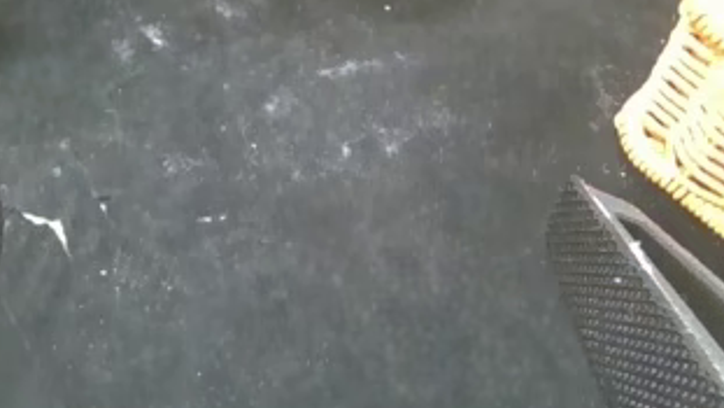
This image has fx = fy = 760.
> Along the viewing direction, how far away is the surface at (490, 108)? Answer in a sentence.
The z-distance from the camera to the surface at (490, 108) is 0.314 m.
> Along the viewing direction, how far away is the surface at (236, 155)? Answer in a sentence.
The z-distance from the camera to the surface at (236, 155) is 0.297 m.
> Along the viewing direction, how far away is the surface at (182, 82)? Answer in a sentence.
The z-distance from the camera to the surface at (182, 82) is 0.318 m.
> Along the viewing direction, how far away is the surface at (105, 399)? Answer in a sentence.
The z-distance from the camera to the surface at (105, 399) is 0.239 m.
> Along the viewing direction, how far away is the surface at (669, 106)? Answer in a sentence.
The z-distance from the camera to the surface at (669, 106) is 0.284 m.
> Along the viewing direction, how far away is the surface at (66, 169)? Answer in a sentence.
The z-distance from the camera to the surface at (66, 169) is 0.290 m.
